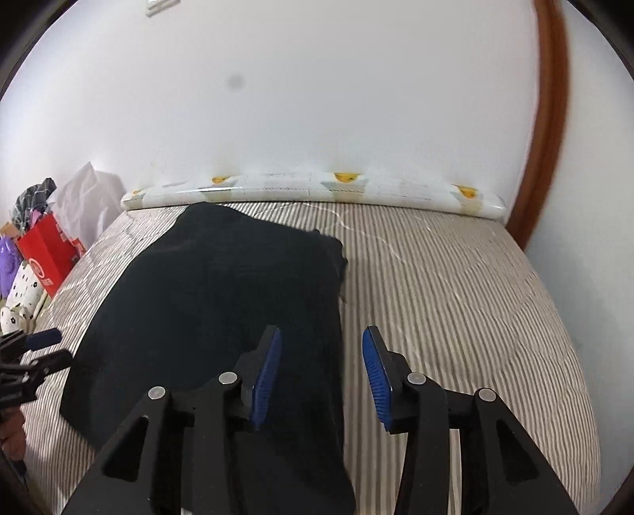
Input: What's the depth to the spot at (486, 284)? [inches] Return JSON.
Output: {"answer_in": 11.6}
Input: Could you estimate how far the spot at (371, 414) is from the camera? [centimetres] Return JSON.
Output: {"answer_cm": 17.9}
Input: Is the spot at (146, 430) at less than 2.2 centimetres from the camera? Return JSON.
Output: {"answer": false}
